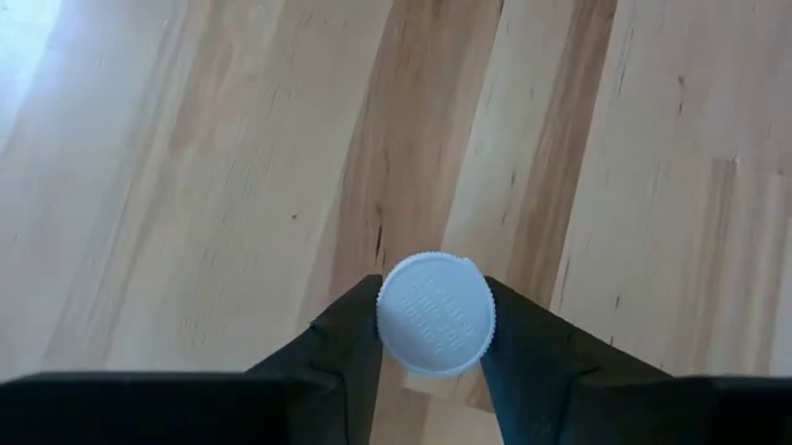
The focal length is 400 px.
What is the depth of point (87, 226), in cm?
15.2
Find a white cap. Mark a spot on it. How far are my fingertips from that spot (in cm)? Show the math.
Where the fingertips would meet: at (435, 295), depth ≈ 11.0 cm
White cap: at (436, 303), depth ≈ 8.7 cm
Forward = object depth - fingertip depth = 8.7 - 11.0 = -2.3 cm
Right of the fingertips ≈ -0.2 cm
Down from the fingertips ≈ -0.2 cm
Distance = sqrt(forward^2 + right^2 + down^2) = sqrt((-2.3)^2 + (-0.2)^2 + (-0.2)^2) = 2.3 cm
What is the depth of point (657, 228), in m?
0.148
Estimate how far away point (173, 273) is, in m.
0.149
